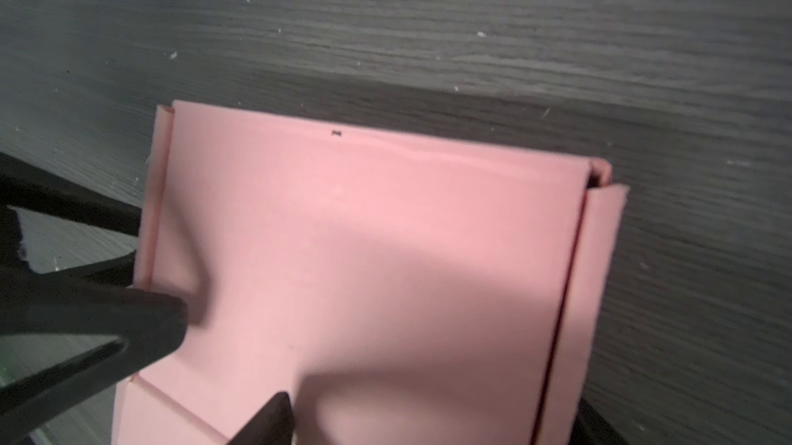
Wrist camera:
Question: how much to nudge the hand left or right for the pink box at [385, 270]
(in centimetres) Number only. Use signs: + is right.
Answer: -1.2

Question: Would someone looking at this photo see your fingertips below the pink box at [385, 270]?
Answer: yes

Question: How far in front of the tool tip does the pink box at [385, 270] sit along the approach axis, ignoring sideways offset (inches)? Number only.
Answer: 0.3

